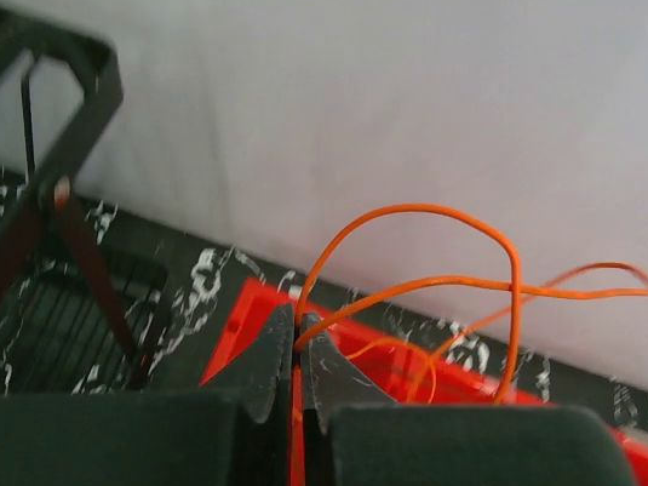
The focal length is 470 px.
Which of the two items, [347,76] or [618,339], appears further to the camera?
[618,339]

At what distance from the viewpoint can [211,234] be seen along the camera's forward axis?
0.39m

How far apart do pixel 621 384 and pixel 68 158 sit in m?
0.51

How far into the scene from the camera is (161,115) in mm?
275

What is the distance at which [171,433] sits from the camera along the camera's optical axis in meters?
0.04

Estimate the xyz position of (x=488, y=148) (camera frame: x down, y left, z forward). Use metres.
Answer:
(-0.047, -0.083, 0.242)

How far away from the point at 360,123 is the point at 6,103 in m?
0.24

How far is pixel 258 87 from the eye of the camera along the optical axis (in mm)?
241

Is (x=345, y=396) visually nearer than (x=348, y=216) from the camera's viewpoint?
Yes

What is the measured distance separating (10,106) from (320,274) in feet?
0.84

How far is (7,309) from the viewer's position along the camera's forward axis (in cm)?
32.6

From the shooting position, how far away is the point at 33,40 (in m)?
0.12

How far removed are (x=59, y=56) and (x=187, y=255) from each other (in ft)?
0.86

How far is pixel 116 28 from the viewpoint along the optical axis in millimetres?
227

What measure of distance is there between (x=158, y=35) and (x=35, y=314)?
0.734 ft

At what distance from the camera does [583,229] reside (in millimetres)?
279

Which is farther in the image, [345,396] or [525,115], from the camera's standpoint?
[525,115]

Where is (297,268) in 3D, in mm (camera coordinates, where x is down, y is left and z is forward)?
(22, 23, 405)

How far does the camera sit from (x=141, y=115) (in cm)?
27.8

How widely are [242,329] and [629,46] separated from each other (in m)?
0.24

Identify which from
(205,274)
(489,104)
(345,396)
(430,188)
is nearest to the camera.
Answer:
(345,396)

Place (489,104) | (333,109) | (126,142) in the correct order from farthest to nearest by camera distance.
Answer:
(126,142) → (333,109) → (489,104)

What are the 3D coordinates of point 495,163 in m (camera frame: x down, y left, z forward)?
(-0.041, -0.089, 0.249)
